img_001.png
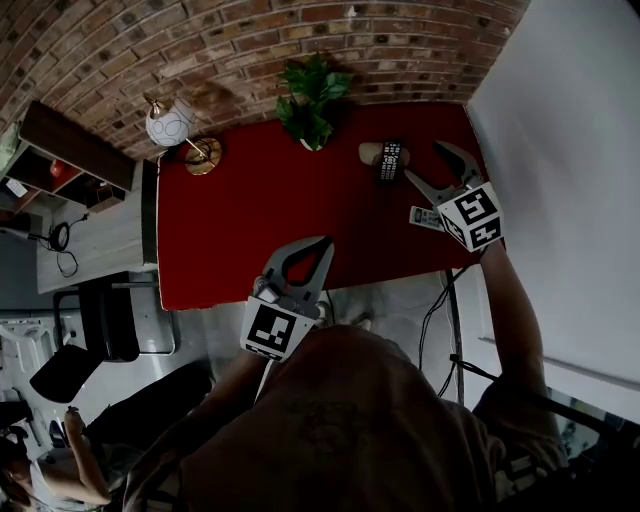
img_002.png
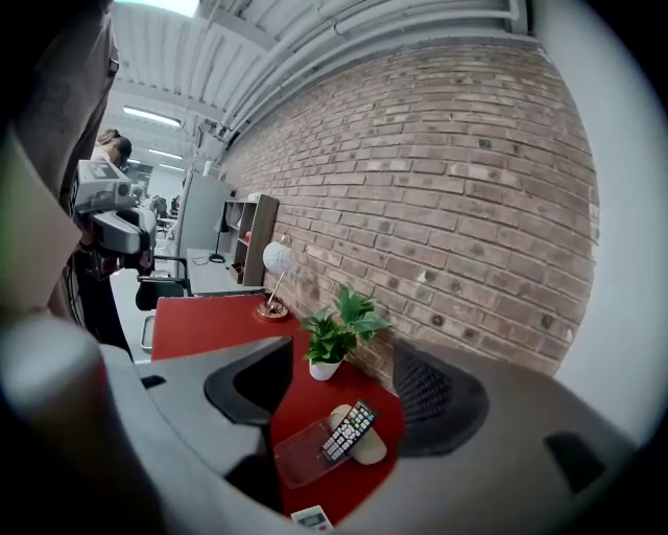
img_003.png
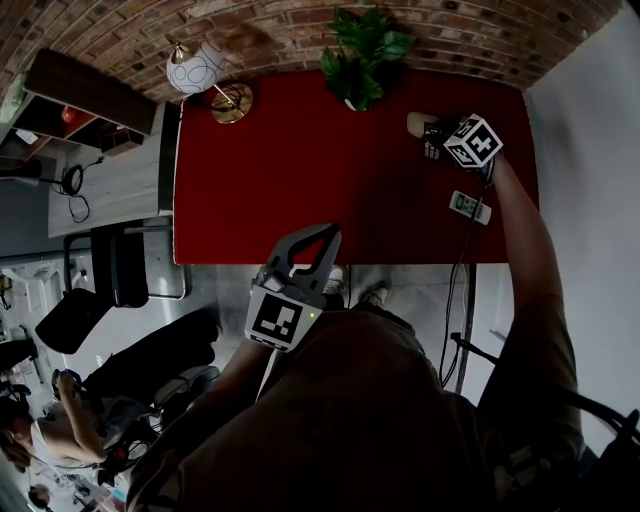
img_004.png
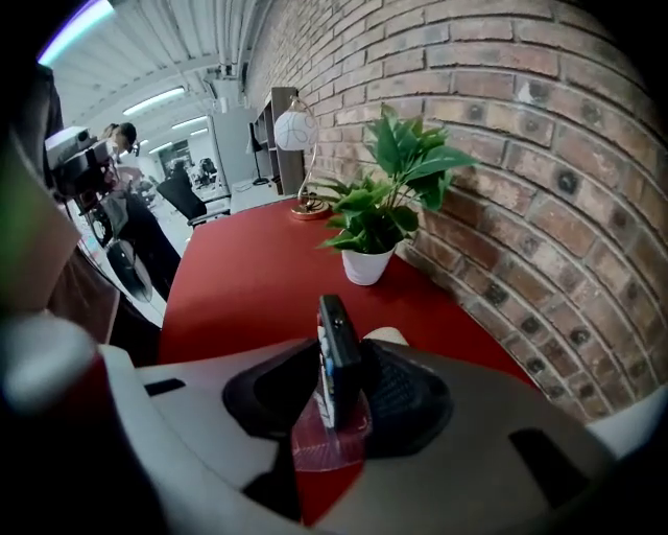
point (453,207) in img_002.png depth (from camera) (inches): 15.7
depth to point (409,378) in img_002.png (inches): 2.6
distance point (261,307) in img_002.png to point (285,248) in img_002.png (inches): 13.5
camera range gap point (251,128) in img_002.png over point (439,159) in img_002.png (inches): 57.6
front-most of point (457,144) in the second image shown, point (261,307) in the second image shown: point (457,144) in the second image shown
